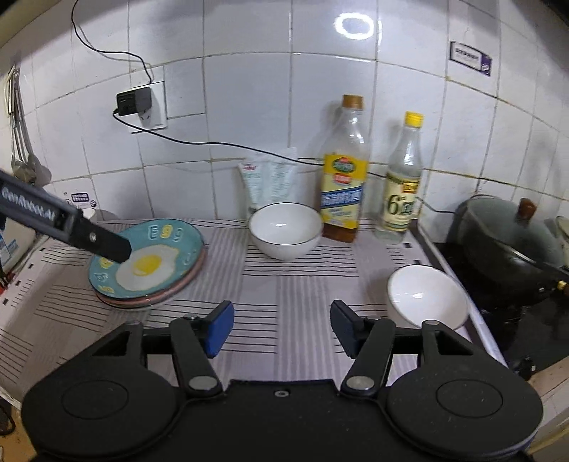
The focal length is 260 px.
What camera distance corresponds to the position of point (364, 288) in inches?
15.30

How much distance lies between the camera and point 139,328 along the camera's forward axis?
76 millimetres

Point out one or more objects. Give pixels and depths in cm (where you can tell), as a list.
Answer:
- bottles [342,192]: 42.4 cm
- stove [529,323]
- mat [295,281]: 40.3 cm
- dark lidded wok [510,244]
- wall socket [157,112]: 40.6 cm
- white bag [271,181]: 45.2 cm

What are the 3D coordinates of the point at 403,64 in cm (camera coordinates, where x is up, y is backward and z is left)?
(29.0, -36.0, -20.5)

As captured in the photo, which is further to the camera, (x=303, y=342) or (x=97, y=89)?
(x=97, y=89)

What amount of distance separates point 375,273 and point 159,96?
483 millimetres

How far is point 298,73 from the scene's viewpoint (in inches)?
15.01

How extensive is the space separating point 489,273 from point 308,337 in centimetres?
31.9

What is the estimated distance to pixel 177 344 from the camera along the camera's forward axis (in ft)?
0.231

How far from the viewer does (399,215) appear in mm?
431

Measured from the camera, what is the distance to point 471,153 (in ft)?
1.441

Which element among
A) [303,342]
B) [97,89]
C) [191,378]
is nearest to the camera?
[191,378]

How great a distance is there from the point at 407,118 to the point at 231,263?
375mm

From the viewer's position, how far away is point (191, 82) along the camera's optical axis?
1.258 feet

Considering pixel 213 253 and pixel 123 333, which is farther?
pixel 213 253

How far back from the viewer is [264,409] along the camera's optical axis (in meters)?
0.047

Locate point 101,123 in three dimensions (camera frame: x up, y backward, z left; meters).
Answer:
(0.218, -0.404, 0.361)

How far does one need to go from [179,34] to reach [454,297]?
58.3cm
